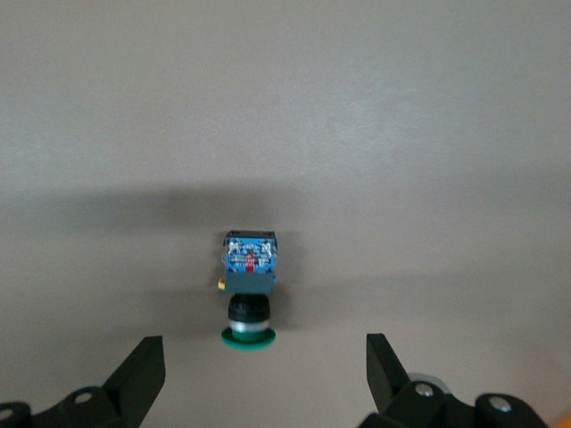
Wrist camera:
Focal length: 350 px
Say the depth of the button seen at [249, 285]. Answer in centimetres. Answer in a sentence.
From where the picture was taken, the button seen at [249, 285] is about 22.1 centimetres away.

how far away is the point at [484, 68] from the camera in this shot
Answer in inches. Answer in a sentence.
The point at [484, 68] is at a depth of 9.1 inches.

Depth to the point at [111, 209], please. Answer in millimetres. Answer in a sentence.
The point at [111, 209] is at a depth of 238 millimetres.

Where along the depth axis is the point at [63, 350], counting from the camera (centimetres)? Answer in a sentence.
From where the picture was taken, the point at [63, 350] is about 25.1 centimetres away.

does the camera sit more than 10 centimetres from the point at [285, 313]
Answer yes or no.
Yes

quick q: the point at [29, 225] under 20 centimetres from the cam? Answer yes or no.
No

